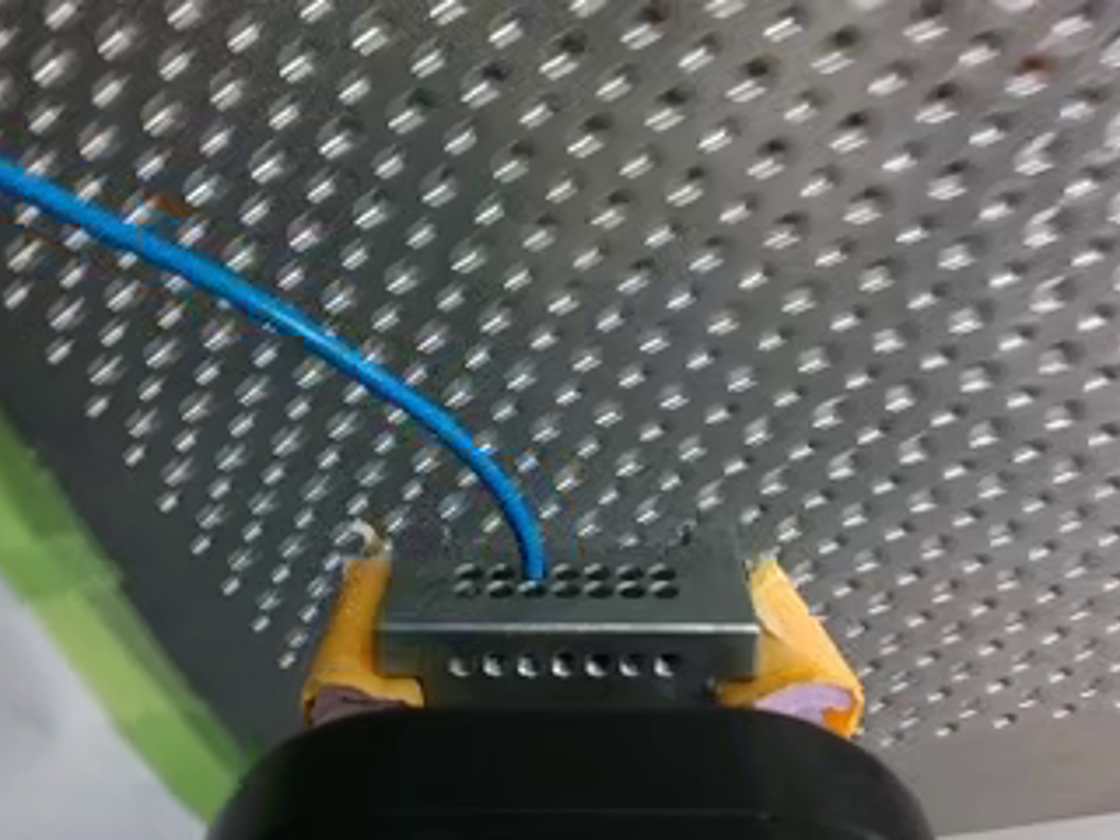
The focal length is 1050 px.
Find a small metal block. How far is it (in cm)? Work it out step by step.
Position in the image: (621, 635)
Opposite edges: (383, 619), (754, 619)
Apparent size = 754 − 383 = 371 px
True size ≈ 3.9 cm
Distance = focal length × true size / apparent size = 1050 × 3.9 / 371 = 11.0 cm
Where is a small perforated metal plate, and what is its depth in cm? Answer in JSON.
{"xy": [817, 264], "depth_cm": 27.7}
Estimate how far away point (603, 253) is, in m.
0.281
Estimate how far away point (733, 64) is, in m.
0.248
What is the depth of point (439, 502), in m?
0.339
